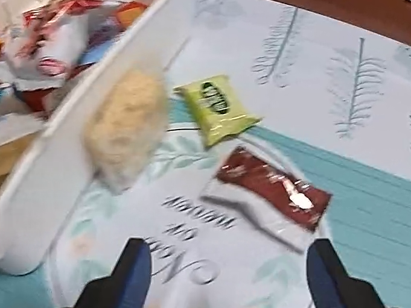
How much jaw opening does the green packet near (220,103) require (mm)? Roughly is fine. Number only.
42
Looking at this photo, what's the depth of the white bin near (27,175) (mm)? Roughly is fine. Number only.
178
